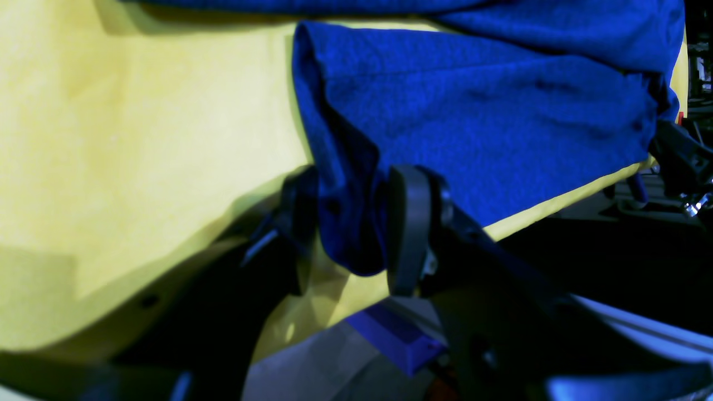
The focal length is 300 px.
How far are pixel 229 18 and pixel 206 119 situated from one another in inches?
1.26

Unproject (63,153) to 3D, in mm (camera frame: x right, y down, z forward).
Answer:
(-76, -13, 75)

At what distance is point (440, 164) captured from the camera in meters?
0.156

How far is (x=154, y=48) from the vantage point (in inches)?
3.23

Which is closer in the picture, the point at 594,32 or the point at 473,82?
the point at 473,82

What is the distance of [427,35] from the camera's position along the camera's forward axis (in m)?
0.132

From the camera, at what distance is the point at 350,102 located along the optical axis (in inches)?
4.22

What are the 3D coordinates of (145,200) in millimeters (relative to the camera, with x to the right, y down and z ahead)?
(-63, -1, 87)

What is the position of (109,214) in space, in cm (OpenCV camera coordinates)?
(-7.0, 0.3, 8.3)

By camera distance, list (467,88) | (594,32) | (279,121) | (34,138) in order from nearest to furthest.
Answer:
(34,138), (279,121), (467,88), (594,32)

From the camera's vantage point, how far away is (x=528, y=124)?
0.650 ft

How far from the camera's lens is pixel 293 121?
0.106 meters

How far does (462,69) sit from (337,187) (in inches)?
3.40

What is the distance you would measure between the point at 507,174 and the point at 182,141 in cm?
18.2

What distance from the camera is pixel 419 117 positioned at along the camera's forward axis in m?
0.131

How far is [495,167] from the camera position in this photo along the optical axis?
0.616ft

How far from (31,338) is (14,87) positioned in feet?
0.211

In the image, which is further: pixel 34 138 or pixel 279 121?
pixel 279 121

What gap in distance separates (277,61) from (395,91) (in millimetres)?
45

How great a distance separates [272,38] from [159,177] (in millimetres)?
57

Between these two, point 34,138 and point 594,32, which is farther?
point 594,32

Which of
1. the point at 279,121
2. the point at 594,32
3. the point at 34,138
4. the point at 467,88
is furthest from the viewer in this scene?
the point at 594,32

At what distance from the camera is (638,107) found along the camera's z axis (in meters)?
0.301
